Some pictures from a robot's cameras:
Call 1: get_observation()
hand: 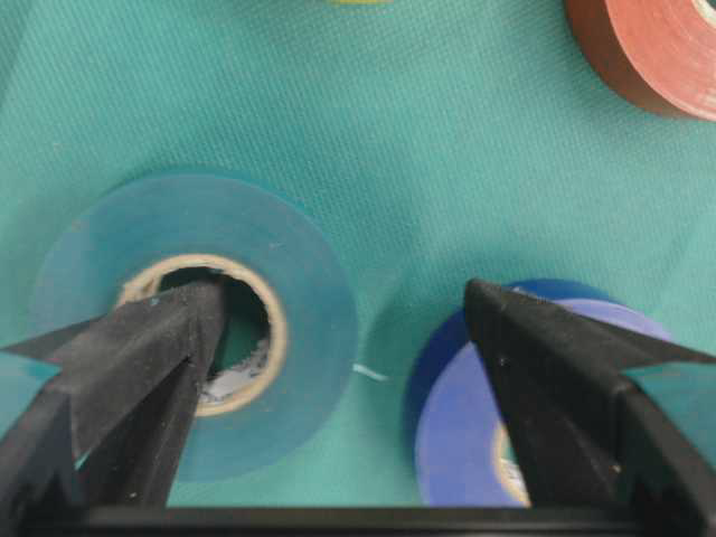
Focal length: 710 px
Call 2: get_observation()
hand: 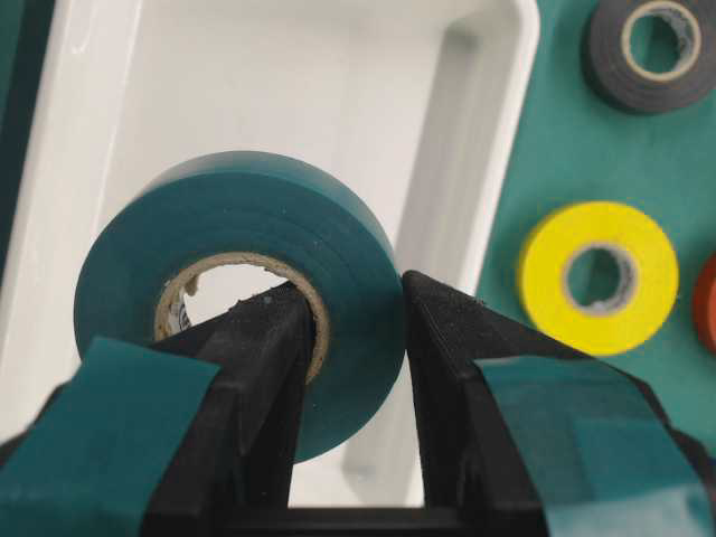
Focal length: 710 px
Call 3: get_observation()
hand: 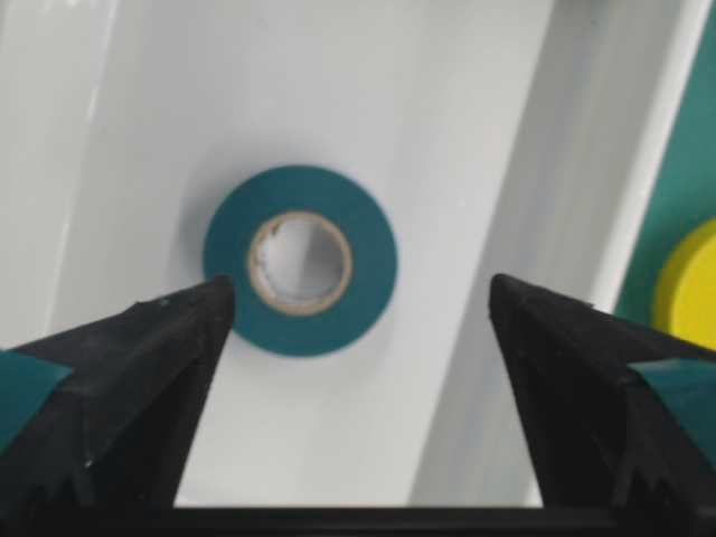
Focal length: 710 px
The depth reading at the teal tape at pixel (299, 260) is 26.7 cm.
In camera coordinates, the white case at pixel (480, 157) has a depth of 26.4 cm.
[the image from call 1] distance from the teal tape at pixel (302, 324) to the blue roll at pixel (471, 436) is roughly 5.1 cm
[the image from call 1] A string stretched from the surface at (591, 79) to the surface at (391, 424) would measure 10.2 cm.
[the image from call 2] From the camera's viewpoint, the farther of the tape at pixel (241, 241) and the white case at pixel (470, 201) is the white case.
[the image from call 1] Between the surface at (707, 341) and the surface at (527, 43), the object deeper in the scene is the surface at (707, 341).
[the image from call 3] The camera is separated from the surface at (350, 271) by 24.3 cm.
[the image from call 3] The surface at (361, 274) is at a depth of 24.6 cm.
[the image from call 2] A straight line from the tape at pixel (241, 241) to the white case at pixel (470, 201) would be 21.6 cm long.
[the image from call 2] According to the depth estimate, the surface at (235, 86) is 36.7 cm from the camera.
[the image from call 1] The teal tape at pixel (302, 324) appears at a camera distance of 16.2 cm.
